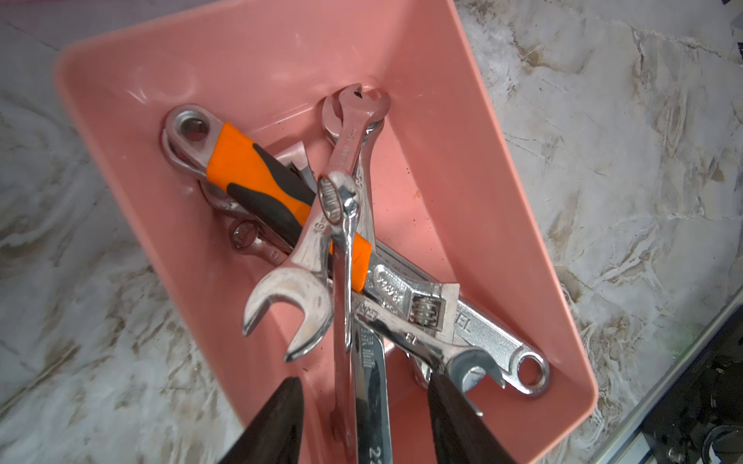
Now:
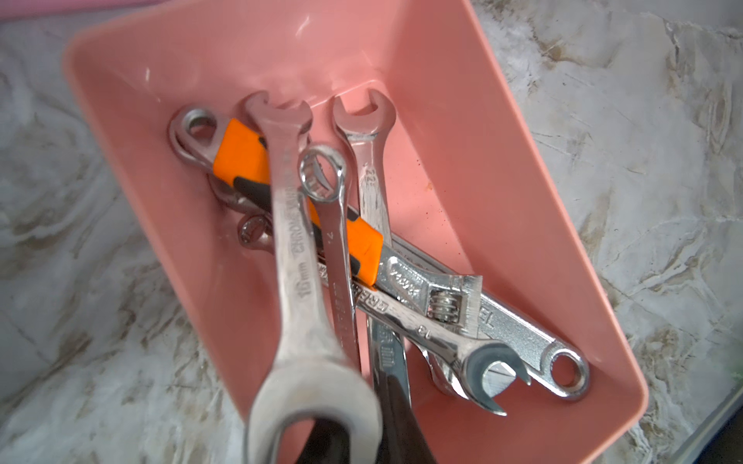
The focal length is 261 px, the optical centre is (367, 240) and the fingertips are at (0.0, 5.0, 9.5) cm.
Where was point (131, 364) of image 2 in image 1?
[123, 370]
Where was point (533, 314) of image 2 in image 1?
[504, 318]
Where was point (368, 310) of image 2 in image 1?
[358, 317]
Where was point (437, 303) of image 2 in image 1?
[418, 308]
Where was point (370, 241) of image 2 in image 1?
[360, 250]
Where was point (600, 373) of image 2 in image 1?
[559, 372]
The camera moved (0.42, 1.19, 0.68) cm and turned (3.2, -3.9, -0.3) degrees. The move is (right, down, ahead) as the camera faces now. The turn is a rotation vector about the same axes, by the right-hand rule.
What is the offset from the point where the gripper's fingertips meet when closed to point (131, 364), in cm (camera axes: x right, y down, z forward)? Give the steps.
In image 1: (123, 370)
Lens distortion: small, but non-square pixels can throw off triangulation
Depth ≈ 15.9 cm
Right of the camera ≈ -14.4 cm
Down from the camera ≈ 7.1 cm
From the fingertips = (right, down, depth) - fingertips = (-14.4, 7.1, 15.9) - (0.0, 5.0, 9.5) = (-14.4, 2.1, 6.4) cm
Between the fingers? no
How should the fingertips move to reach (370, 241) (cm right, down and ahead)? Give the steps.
In image 1: (360, 250)
Lens distortion: small
With the camera's turn undone = (360, 250) rotated by (-3.2, 3.9, 0.3) degrees = (378, 265)
Parallax in y = 265 - 241 = 24 px
Pixels from centre = 265 - 240 = 25 px
Depth = (focal length · move down - pixels from centre · move ahead) / parallax = (261 · 1.19 - 25 · 0.68) / 24 = (310.59 - 17) / 24 = 293.59 / 24 = 12.2 cm
Right of the camera = (x - centre x) · depth / focal length = (370 - 367) · 12.2 / 261 = 0.1 cm
Down from the camera = (y - centre y) · depth / focal length = (241 - 240) · 12.2 / 261 = 0.0 cm
From the fingertips = (right, down, depth) - fingertips = (0.1, 0.0, 12.2) - (0.0, 5.0, 9.5) = (0.1, -5.0, 2.7) cm
Between the fingers? no
